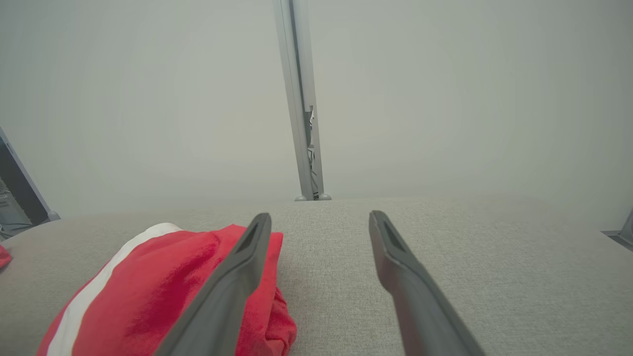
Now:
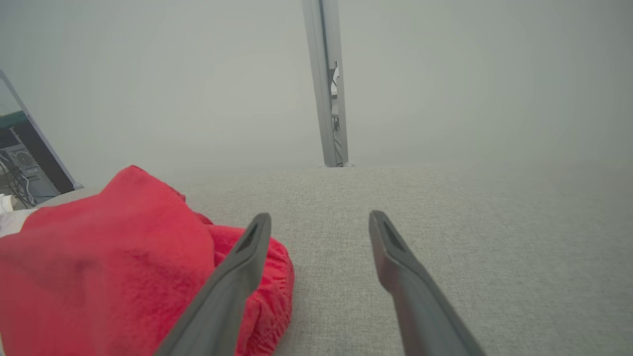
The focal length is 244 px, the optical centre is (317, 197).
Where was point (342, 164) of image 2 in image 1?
[318, 194]
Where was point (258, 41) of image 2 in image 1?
[241, 85]
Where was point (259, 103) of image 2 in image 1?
[240, 138]
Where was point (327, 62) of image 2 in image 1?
[303, 106]
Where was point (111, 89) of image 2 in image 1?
[95, 122]
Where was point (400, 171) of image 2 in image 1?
[364, 205]
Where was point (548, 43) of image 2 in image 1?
[490, 93]
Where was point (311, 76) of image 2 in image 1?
[288, 116]
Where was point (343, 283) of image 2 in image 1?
[308, 306]
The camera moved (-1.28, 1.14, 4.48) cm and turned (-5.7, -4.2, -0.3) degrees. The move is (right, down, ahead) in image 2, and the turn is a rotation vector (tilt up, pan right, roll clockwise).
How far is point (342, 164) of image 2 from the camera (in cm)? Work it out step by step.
In image 1: (318, 194)
Lens distortion: small
Without the rotation = (318, 194) rotated by (5.7, 4.2, 0.3) degrees = (336, 170)
Parallax in x = 336 - 342 = -6 px, too small to triangulate
Depth ≈ 71.3 cm
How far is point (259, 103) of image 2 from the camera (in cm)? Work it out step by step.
In image 1: (240, 138)
Lens distortion: small
Without the rotation = (240, 138) rotated by (5.7, 4.2, 0.3) degrees = (258, 113)
Parallax in y = 113 - 103 = 10 px
Pixels from centre = 113 - 197 = -84 px
Depth = (focal length × move down - pixels from centre × move ahead) / parallax = (244 × 1.14 - (-84) × 4.48) / 10 = (278.16 - (-376.32)) / 10 = 654.48 / 10 = 65.4 cm
